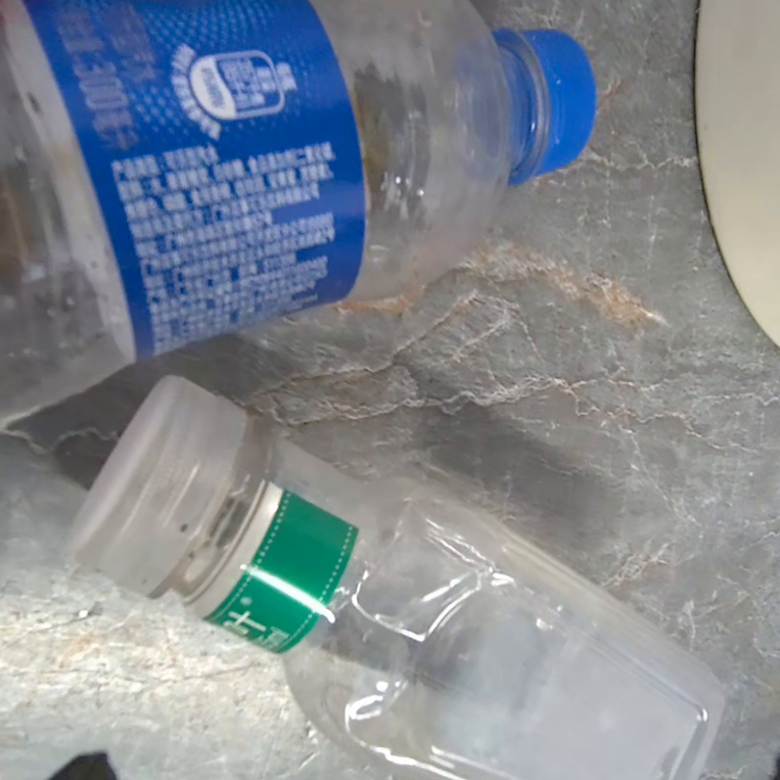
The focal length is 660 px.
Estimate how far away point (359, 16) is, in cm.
11.4
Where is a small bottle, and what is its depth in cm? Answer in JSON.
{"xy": [467, 665], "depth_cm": 14.8}
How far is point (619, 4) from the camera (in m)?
0.198
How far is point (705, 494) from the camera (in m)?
0.260
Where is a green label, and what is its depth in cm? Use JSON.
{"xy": [278, 601], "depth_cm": 13.3}
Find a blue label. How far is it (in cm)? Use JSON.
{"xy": [200, 82], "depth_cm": 9.6}
